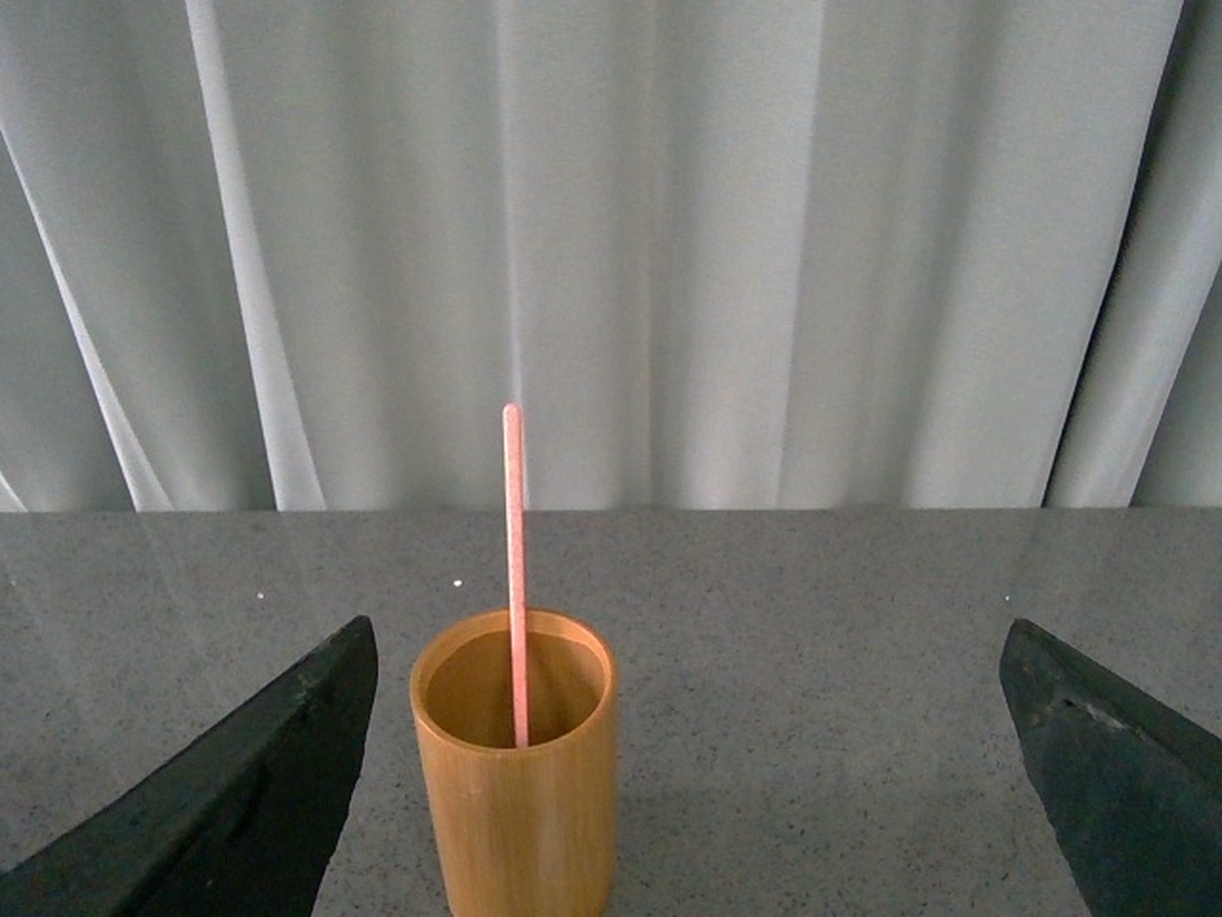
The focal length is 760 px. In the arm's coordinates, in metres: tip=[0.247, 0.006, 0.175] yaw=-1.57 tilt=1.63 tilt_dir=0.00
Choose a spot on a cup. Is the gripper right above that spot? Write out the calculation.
Cup: pixel (524, 816)
Going straight down, the gripper lands: below the image
Offset right in the image ≈ -0.045 m
Offset up in the image ≈ 0.113 m
Image right, in the arm's axes = (cos(yaw), sin(yaw)) = (cos(-1.57), sin(-1.57)) = (0.001, -1.000)
Image up, in the arm's axes = (-sin(yaw), cos(yaw)) = (1.000, 0.001)
Move = offset right × image right + offset up × image up = -0.045 × (0.001, -1.000) + 0.113 × (1.000, 0.001) = (0.113, 0.045) m
New position = tip + move = (0.247, 0.006) + (0.113, 0.045) = (0.360, 0.051) m
Length of the move = √(0.113² + 0.045²) = 0.122 m
Lined up (within 0.02 m)? 0.122 ≥ 0.02, so no
